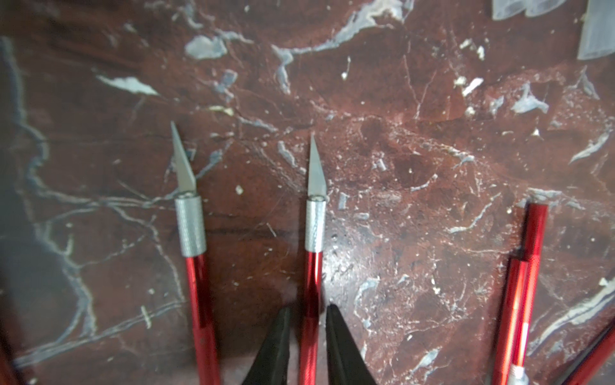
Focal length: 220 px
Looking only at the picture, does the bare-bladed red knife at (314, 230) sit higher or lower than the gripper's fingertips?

Higher.

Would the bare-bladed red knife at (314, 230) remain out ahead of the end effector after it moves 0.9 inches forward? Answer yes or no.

No.

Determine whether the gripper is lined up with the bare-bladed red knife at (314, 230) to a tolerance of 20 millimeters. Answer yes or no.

No.

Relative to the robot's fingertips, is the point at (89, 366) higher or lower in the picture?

Lower.

